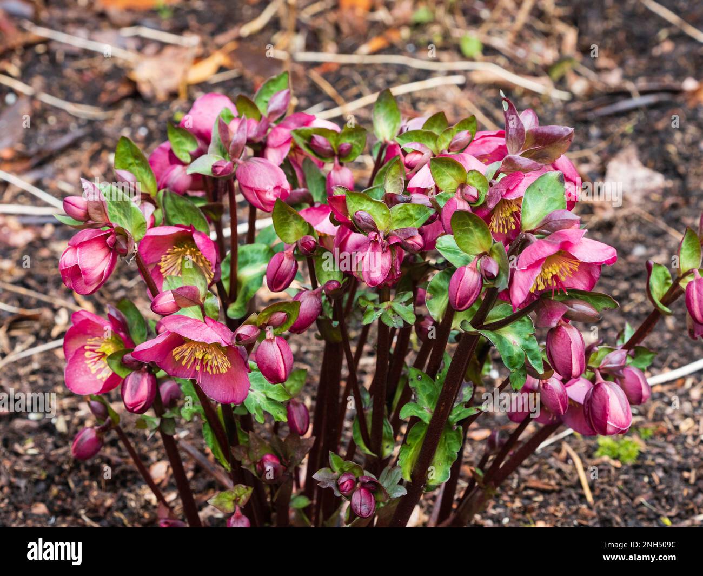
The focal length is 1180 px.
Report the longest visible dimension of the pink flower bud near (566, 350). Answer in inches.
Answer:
1.3
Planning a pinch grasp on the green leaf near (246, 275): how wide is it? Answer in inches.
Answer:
1.1
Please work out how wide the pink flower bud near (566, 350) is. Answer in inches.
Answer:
0.9
